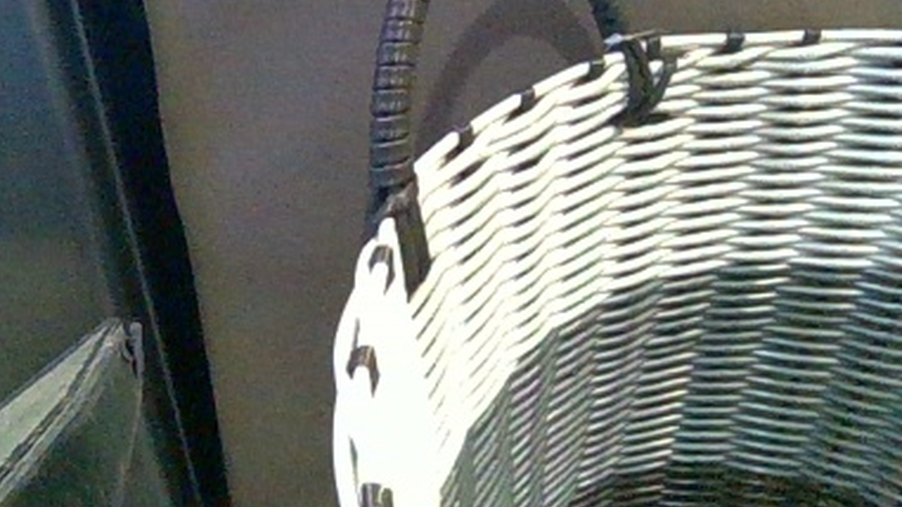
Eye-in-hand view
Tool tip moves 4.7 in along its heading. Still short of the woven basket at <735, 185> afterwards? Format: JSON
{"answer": true}
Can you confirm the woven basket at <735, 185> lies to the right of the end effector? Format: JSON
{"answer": true}
